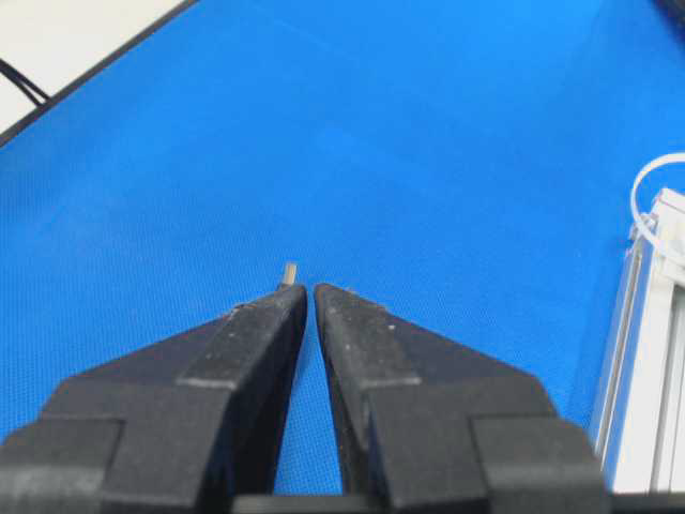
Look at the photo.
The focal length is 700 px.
Which sits further from the lens, the spot at pixel (x=120, y=43) or the spot at pixel (x=30, y=346)? Answer: spot at pixel (x=120, y=43)
Which has the lower depth value, the spot at pixel (x=124, y=428) or the spot at pixel (x=348, y=280)? Answer: spot at pixel (x=124, y=428)
Looking at this photo, is the spot at pixel (x=543, y=232) or the spot at pixel (x=55, y=338) farther from where the picture was taken? Answer: spot at pixel (x=543, y=232)
Give me the range from the camera to the spot at pixel (x=615, y=121). Report lengths in mm. No need to be exact. Leave out the unit. Answer: 398
Tell me the distance between the spot at pixel (x=120, y=43) and the spot at pixel (x=30, y=346). Report lengths in mm. No need to be exact. Leave out the unit. Answer: 198
Tell me the distance between the spot at pixel (x=543, y=232) and the spot at pixel (x=615, y=121). Report lengths in mm. No need to be exact. Leave out the unit. Answer: 115
what's the real distance the spot at pixel (x=124, y=428) to the spot at pixel (x=348, y=280)
Report lengths in mm. No need to be exact. Leave out the unit. Answer: 222
